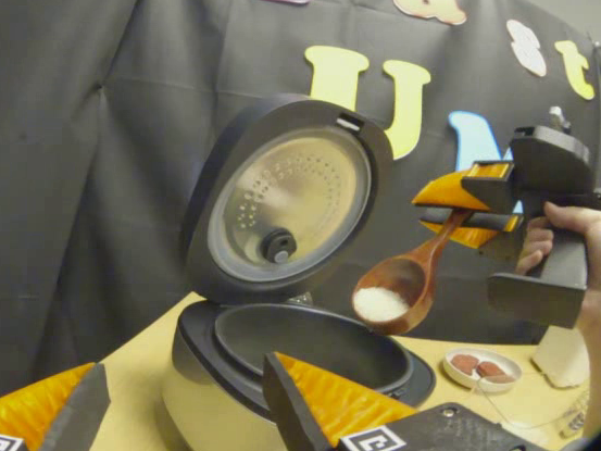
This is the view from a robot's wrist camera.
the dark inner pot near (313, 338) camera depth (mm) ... 434
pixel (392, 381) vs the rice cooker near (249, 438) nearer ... rice cooker near (249, 438)
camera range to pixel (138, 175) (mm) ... 797
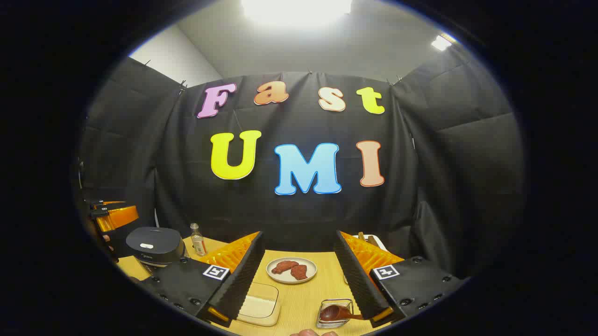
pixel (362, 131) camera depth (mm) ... 837
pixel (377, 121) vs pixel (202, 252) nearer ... pixel (202, 252)
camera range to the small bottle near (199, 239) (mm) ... 486
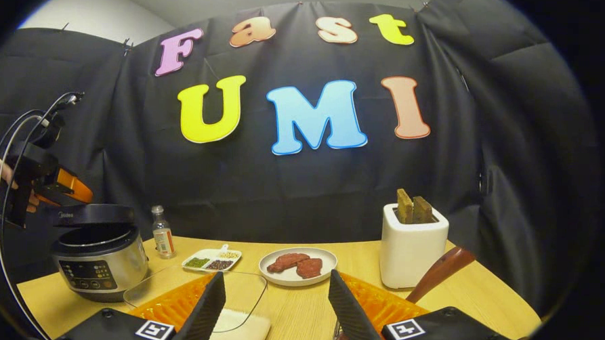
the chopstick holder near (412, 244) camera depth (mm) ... 330
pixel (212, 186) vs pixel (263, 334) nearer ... pixel (263, 334)
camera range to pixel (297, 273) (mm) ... 455
